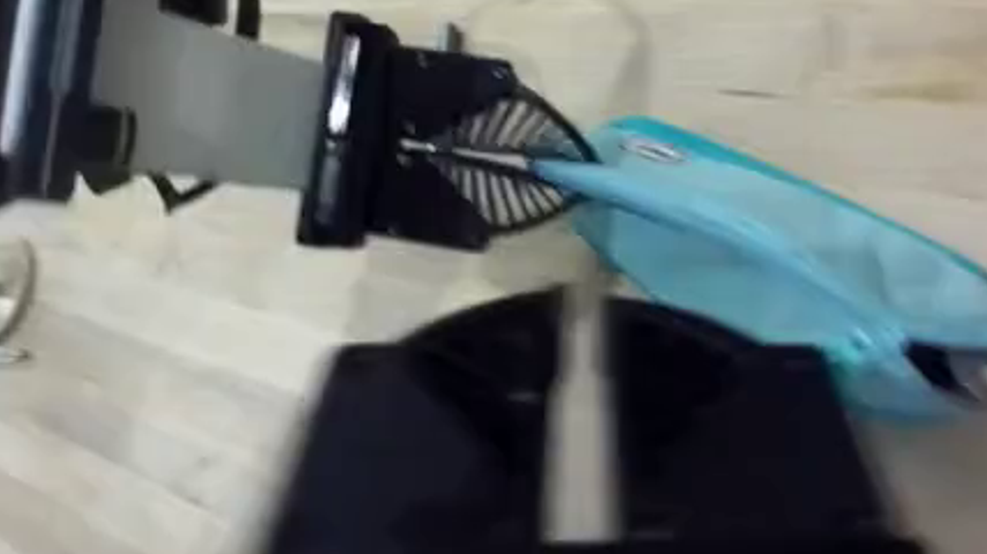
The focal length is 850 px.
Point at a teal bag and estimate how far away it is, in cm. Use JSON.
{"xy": [734, 241], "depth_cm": 33.6}
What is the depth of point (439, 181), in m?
0.372
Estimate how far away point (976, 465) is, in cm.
35.5
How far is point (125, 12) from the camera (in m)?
0.258
